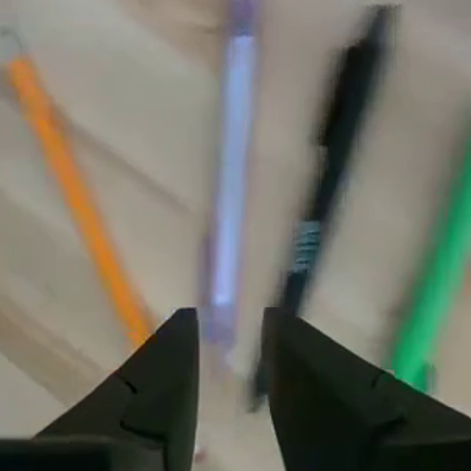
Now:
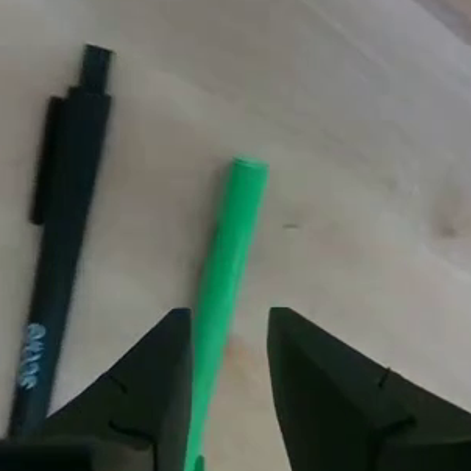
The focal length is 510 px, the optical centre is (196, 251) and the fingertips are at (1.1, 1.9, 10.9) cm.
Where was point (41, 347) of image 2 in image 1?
[313, 239]
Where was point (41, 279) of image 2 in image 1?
[322, 188]
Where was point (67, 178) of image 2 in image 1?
[352, 109]
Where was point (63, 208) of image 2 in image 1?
[340, 135]
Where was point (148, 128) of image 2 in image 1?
[420, 71]
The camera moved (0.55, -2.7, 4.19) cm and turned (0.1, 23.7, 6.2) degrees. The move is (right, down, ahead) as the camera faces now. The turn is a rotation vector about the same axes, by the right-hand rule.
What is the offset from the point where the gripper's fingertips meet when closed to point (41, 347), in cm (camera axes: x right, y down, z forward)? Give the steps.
Match in image 1: (313, 239)
Lens distortion: small
With the camera's turn undone = (313, 239) rotated by (-0.1, -23.7, -6.2) degrees = (97, 239)
Shift in y = 239 - 347 = -108 px
Pixels from centre = 239 - 251 = -12 px
Depth = (focal length * move down - pixels from centre * move ahead) / shift = (510 * (-2.7) - (-12) * 4.19) / (-108) = (-1377 - (-50.28)) / (-108) = -1326.72 / (-108) = 12.3 cm
Right of the camera = (x - centre x) * depth / focal length = (41 - 196) * 12.3 / 510 = -3.7 cm
Down from the camera = (y - centre y) * depth / focal length = (347 - 251) * 12.3 / 510 = 2.3 cm
Offset = (right, down, depth) - fingertips = (-3.7, 2.3, 12.3) - (1.1, 1.9, 10.9) = (-4.8, 0.4, 1.4) cm
Is that point where the fingertips would close? maybe
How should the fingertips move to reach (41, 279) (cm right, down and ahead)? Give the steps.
Match in image 1: (322, 188)
Lens distortion: small
With the camera's turn undone = (322, 188) rotated by (-0.1, -23.7, -6.2) degrees = (101, 188)
Shift in y = 188 - 279 = -91 px
Pixels from centre = 188 - 251 = -63 px
Depth = (focal length * move down - pixels from centre * move ahead) / shift = (510 * (-2.7) - (-63) * 4.19) / (-91) = (-1377 - (-263.97)) / (-91) = -1113.03 / (-91) = 12.2 cm
Right of the camera = (x - centre x) * depth / focal length = (41 - 196) * 12.2 / 510 = -3.7 cm
Down from the camera = (y - centre y) * depth / focal length = (279 - 251) * 12.2 / 510 = 0.7 cm
Offset = (right, down, depth) - fingertips = (-3.7, 0.7, 12.2) - (1.1, 1.9, 10.9) = (-4.8, -1.2, 1.3) cm
Is that point where the fingertips would close? no
